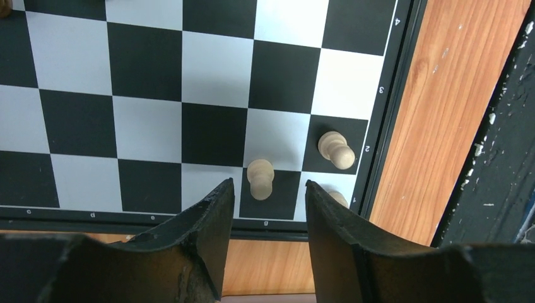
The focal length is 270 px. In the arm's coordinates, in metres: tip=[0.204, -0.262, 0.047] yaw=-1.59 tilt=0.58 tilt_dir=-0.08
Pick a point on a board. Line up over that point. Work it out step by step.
Board: pixel (164, 91)
Going straight down, the gripper lands at: (269, 185)
Gap right in the image ≈ -0.056 m
Gap up in the image ≈ 0.049 m
Image right, in the arm's axes = (cos(yaw), sin(yaw)) = (cos(-1.59), sin(-1.59)) = (-0.019, -1.000)
Image up, in the arm's axes = (-sin(yaw), cos(yaw)) = (1.000, -0.019)
Move = gap right × image right + gap up × image up = -0.056 × (-0.019, -1.000) + 0.049 × (1.000, -0.019) = (0.050, 0.055) m
Goal = tip + move = (0.204, -0.262) + (0.050, 0.055) = (0.254, -0.207) m
Length of the move = √(0.050² + 0.055²) = 0.074 m
Already lined up (within 0.02 m)? 0.074 ≥ 0.02, so no
